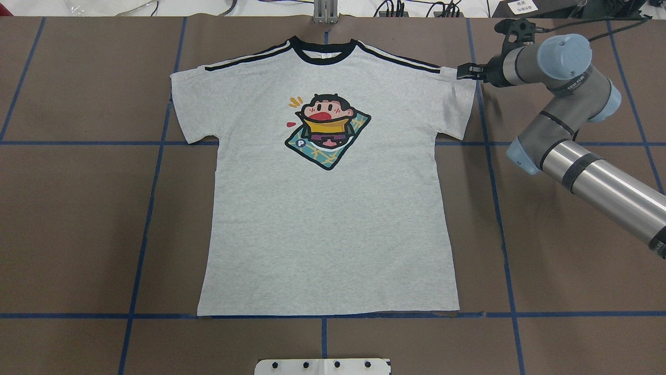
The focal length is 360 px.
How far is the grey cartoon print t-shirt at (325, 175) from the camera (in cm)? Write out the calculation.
Physical size ≈ 53.0 cm
Opposite edges: (213, 178), (437, 172)
Apparent size = √((437 - 213)² + (178 - 172)²) = 224 px
Distance from the camera = focal length · physical size / apparent size = 360 · 53.0 / 224 = 85.2 cm
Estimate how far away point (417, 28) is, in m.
1.029
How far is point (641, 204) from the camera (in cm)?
56.2
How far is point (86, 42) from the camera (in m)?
0.993
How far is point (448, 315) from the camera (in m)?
0.759
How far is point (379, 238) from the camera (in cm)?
81.6
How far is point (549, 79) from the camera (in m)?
0.673
